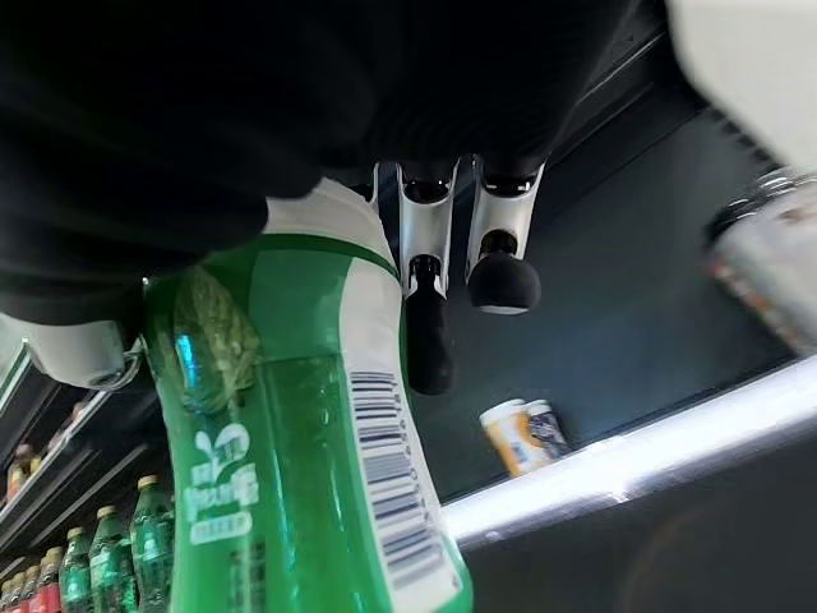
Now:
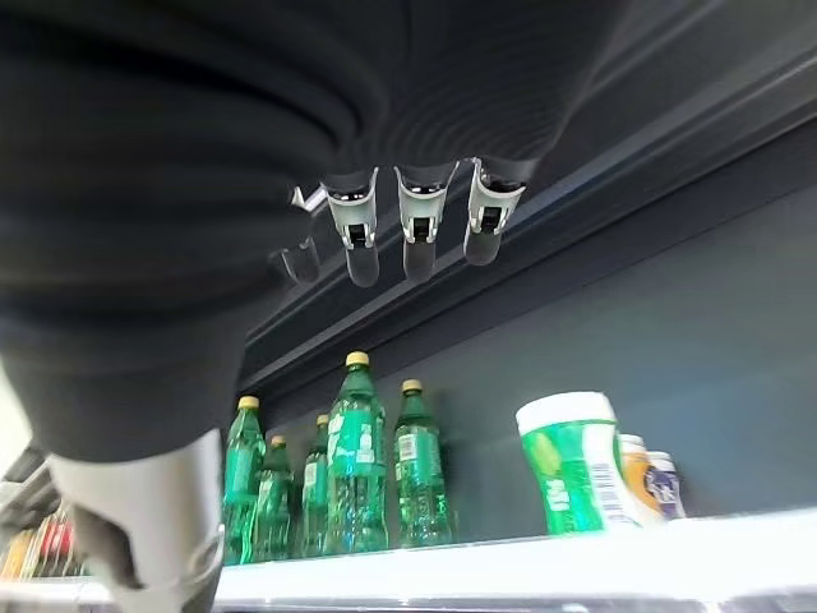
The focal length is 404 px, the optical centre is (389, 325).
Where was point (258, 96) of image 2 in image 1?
on the gripper
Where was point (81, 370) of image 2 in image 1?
on the gripper
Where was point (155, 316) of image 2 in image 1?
on the gripper
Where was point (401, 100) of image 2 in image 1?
on the gripper
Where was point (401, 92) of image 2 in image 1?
on the gripper
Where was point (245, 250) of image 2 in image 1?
on the gripper
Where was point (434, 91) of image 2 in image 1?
on the gripper
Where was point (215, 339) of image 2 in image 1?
on the gripper
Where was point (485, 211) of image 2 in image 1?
on the gripper
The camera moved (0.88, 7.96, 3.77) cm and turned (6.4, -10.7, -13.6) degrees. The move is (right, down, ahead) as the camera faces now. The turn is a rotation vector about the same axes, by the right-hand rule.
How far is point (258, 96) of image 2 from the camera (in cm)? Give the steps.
Same point in image 1: it moves with the camera, so can't triangulate
Depth ≈ 4.9 cm
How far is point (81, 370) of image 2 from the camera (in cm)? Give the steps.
Same point in image 1: it moves with the camera, so can't triangulate
Depth ≈ 5.3 cm
